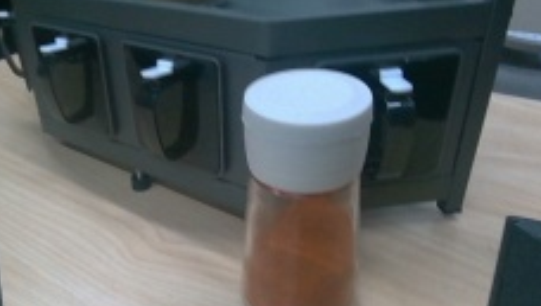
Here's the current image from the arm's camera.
distance the point at [354, 302] and the point at [383, 278]
(Unit: meters)
0.047 meters
At which pixel can you see the dark grey rack, and how far away, in meters? Answer 'null' if you can't see it.
[361, 15], 0.301 meters
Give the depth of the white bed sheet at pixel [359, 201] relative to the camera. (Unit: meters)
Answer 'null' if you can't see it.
null
